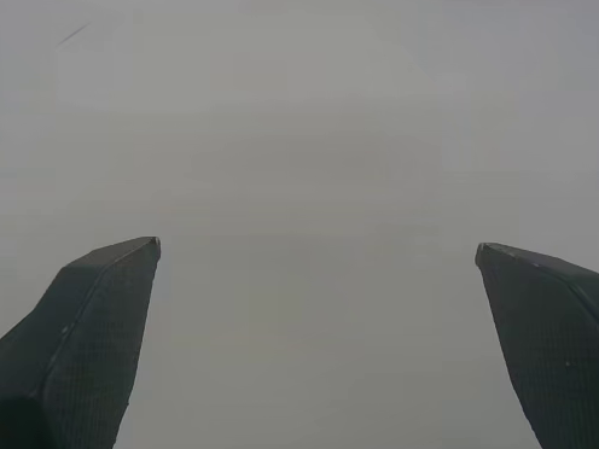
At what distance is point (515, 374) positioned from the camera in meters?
0.086

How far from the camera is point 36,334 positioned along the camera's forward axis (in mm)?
60

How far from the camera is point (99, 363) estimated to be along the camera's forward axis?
0.067m

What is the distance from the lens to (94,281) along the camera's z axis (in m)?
0.068

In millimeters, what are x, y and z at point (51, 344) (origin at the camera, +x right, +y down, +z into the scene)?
(-31, 15, 59)

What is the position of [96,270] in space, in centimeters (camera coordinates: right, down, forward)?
(-3.0, 0.7, 7.0)

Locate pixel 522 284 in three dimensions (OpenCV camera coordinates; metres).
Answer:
(0.040, 0.011, 0.085)

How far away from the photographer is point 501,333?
9.2 centimetres

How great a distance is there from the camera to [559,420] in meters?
0.073

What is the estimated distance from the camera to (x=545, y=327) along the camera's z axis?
0.253ft

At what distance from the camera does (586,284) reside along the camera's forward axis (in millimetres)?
73

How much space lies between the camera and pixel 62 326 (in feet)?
0.200
